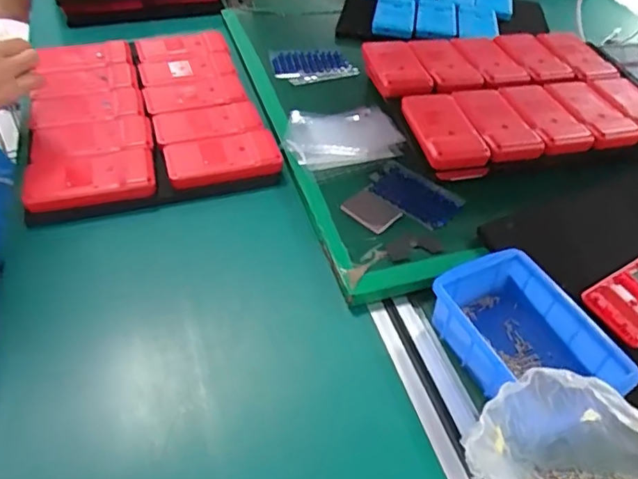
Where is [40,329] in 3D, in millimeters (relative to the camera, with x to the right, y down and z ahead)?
(-377, 121, 790)

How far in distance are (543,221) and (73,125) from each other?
525 millimetres

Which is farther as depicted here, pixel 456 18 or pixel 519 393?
pixel 456 18

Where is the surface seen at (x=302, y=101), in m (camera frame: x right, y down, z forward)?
(-0.021, -0.188, 0.751)

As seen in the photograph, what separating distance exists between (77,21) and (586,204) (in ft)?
2.55

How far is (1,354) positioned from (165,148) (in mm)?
413

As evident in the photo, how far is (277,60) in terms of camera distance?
2.515ft

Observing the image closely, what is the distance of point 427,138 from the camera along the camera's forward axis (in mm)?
568

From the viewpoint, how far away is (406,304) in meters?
0.51

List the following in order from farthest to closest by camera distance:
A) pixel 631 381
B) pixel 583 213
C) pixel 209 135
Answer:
pixel 209 135, pixel 583 213, pixel 631 381

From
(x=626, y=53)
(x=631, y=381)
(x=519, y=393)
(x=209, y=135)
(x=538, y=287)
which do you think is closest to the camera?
(x=519, y=393)

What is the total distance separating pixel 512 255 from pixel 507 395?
0.538 feet

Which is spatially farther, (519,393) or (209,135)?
(209,135)

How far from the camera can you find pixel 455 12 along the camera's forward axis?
86.3cm

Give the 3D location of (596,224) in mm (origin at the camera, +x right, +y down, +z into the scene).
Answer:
(277, -15, 538)

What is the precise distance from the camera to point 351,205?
0.56 metres

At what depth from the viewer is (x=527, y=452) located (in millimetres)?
381

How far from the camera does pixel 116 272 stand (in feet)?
2.50

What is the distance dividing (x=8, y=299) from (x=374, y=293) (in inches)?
20.58

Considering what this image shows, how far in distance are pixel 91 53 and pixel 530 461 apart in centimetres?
69.9

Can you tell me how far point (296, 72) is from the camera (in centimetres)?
74.1

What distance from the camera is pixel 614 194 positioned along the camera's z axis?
572mm

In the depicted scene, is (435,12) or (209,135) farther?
(435,12)
